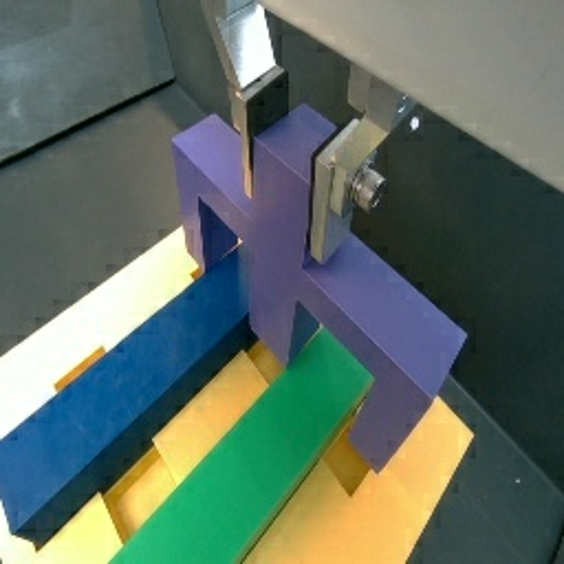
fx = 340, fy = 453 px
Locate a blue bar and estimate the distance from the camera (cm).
131,397, 18.4 centimeters
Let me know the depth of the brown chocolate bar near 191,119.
The camera can't see the brown chocolate bar from here.
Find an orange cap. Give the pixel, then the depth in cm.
I can't see the orange cap here.
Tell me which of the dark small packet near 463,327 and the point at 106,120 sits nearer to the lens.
No dark small packet in view, so I can't say.
